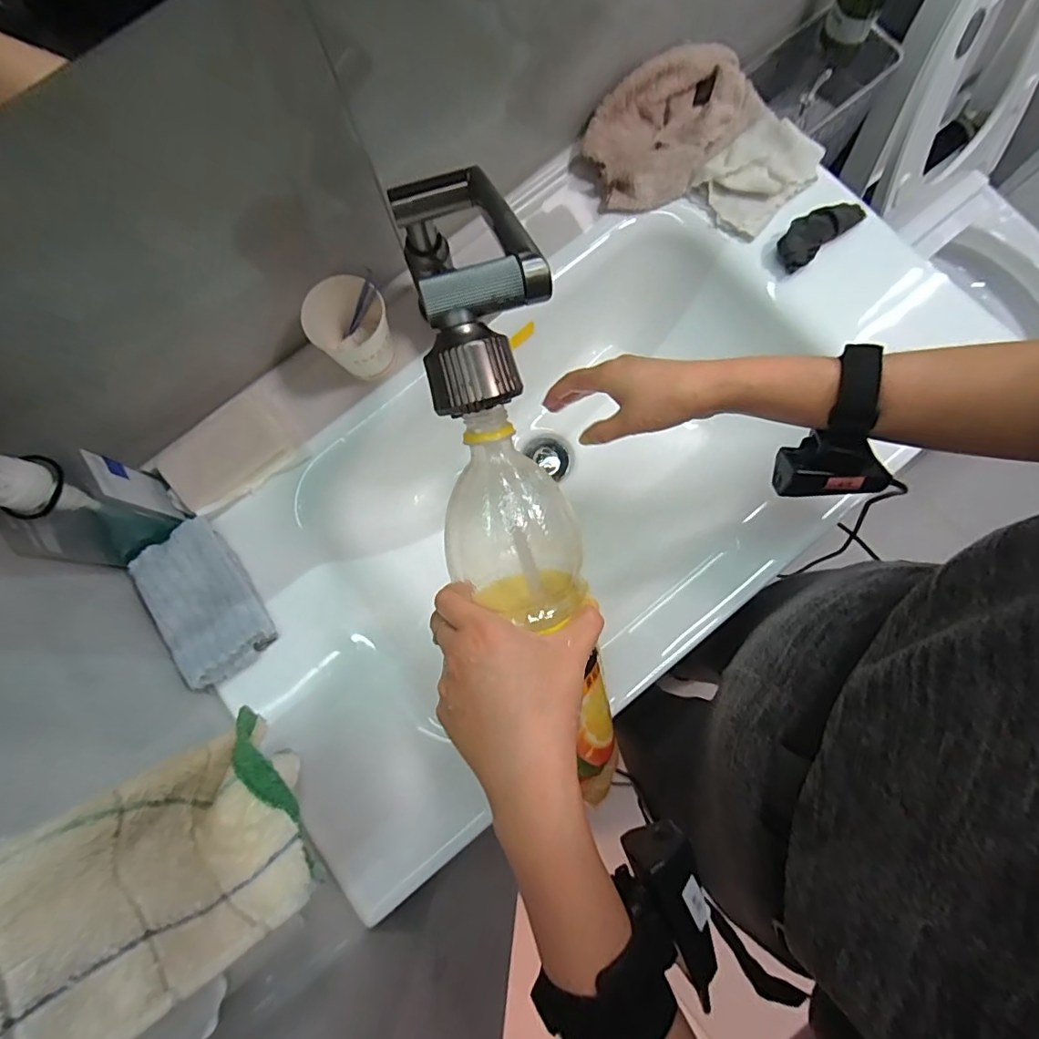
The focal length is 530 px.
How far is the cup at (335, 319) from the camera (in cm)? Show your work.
Opposite edges: (353, 274), (354, 377)
Real span ≈ 9.7 cm
Span in the image = sqrt((354 - 353)^2 + (377 - 274)^2) = 103 px
Depth = focal length * real span / span in the image = 530 * 9.7 / 103 = 49.9 cm
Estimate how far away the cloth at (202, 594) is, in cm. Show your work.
Opposite edges: (173, 530), (245, 668)
Real span ≈ 14.3 cm
Span in the image = sqrt((245 - 173)^2 + (668 - 530)^2) = 156 px
Depth = focal length * real span / span in the image = 530 * 14.3 / 156 = 48.6 cm
